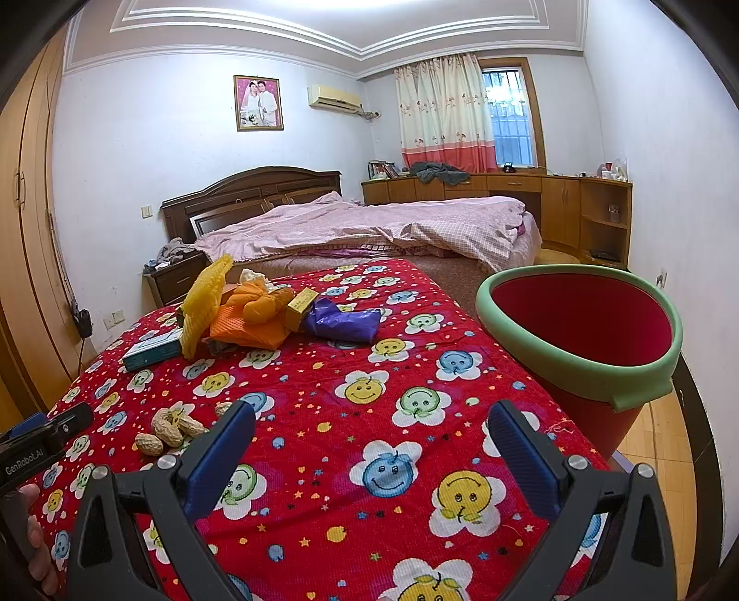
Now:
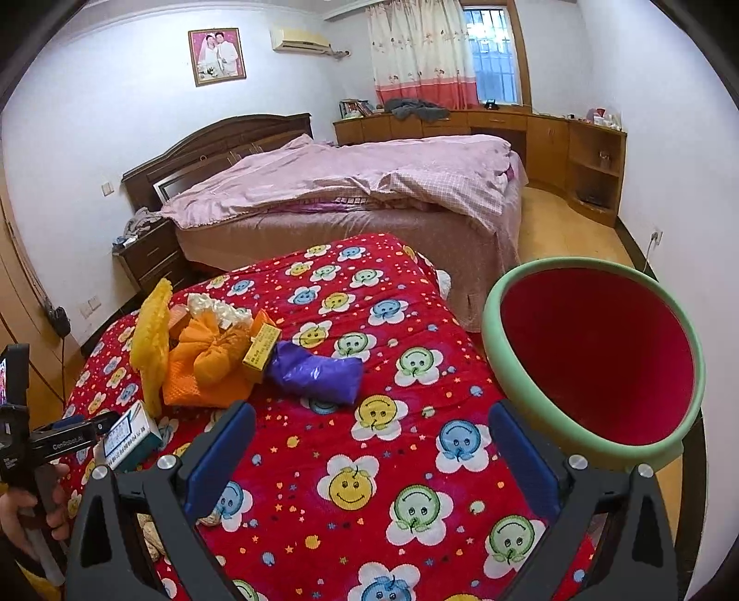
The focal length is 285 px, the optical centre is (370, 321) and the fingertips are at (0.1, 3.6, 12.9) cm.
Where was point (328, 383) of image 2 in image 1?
[353, 325]
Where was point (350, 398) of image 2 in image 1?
[369, 336]
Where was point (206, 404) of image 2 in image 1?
[247, 340]
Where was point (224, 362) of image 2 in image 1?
[272, 305]
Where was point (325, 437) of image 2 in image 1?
[346, 361]
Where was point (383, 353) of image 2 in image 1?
[396, 317]
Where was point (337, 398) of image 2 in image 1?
[359, 336]
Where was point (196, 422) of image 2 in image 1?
[232, 359]
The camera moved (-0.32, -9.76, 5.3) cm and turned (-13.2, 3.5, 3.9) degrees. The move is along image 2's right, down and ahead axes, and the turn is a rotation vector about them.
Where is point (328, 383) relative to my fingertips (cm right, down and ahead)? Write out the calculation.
Same point in image 1: (353, 325)
Lens distortion: small
Corrected for the turn = (353, 325) rotated by (13.2, -3.5, -3.9) degrees = (333, 260)
Shift in y = 260 − 383 = -123 px
Pixels from centre = 260 − 321 = -61 px
Depth = (focal length × move down − pixels from centre × move ahead) ÷ shift = (285 × (-9.76) − (-61) × 5.3) ÷ (-123) = (-2781.6 − (-323.3)) ÷ (-123) = -2458.3 ÷ (-123) = 20.0 cm
Right of the camera ≈ -3.1 cm
Down from the camera ≈ 4.5 cm
Offset = (right, down, depth) − fingertips = (-3.1, 4.5, 20.0) − (0.1, 3.6, 12.9) = (-3.2, 0.9, 7.1) cm
If I closed now, would that point be between the fingertips? no
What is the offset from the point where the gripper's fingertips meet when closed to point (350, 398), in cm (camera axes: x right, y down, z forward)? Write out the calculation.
Same point in image 1: (369, 336)
Lens distortion: small
Corrected for the turn = (369, 336) rotated by (13.2, -3.5, -3.9) degrees = (350, 270)
Shift in y = 270 − 398 = -128 px
Pixels from centre = 270 − 321 = -51 px
Depth = (focal length × move down − pixels from centre × move ahead) ÷ shift = (285 × (-9.76) − (-51) × 5.3) ÷ (-128) = (-2781.6 − (-270.3)) ÷ (-128) = -2511.3 ÷ (-128) = 19.6 cm
Right of the camera = (x − centre x) × depth ÷ focal length = (350 − 370) × 19.6 ÷ 285 = -1.4 cm
Down from the camera = (y − centre y) × depth ÷ focal length = (398 − 321) × 19.6 ÷ 285 = 5.3 cm
Offset = (right, down, depth) − fingertips = (-1.4, 5.3, 19.6) − (0.1, 3.6, 12.9) = (-1.5, 1.7, 6.7) cm
If I closed now, would that point be between the fingertips? no
